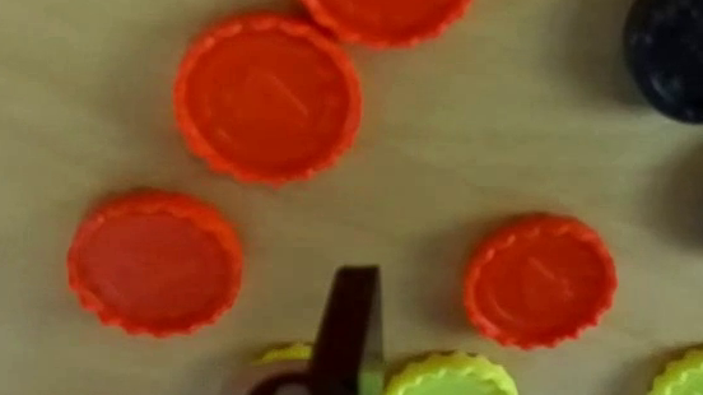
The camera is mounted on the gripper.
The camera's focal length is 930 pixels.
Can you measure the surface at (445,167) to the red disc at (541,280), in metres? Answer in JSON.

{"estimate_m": 0.033}

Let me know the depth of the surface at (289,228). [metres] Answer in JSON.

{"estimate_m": 0.187}

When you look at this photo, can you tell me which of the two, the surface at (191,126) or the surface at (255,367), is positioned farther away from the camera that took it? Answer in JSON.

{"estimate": "surface at (255,367)"}

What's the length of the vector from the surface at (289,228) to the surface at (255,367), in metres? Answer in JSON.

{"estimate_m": 0.036}

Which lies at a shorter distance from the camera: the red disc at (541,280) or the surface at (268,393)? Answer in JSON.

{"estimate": "surface at (268,393)"}

